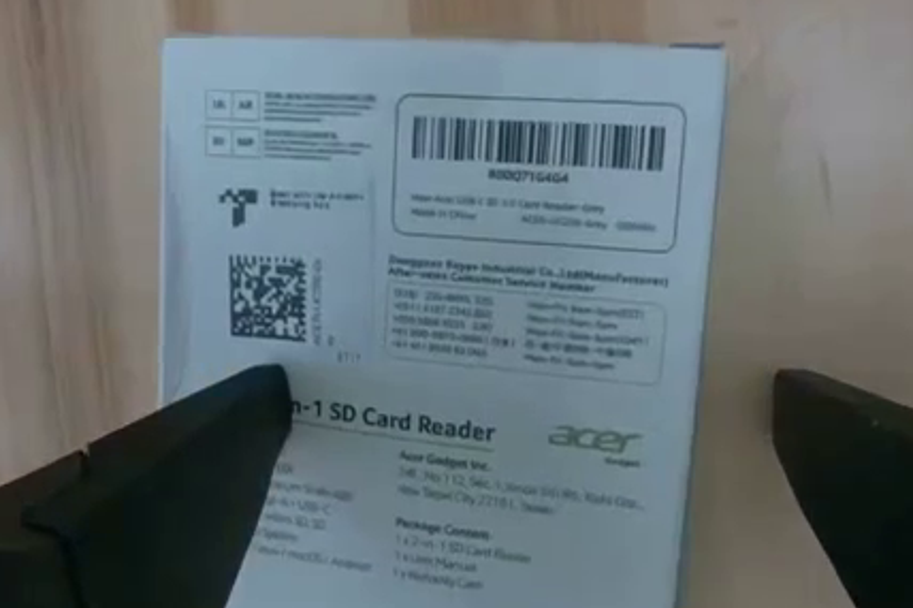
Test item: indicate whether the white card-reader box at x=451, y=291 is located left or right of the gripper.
Left.
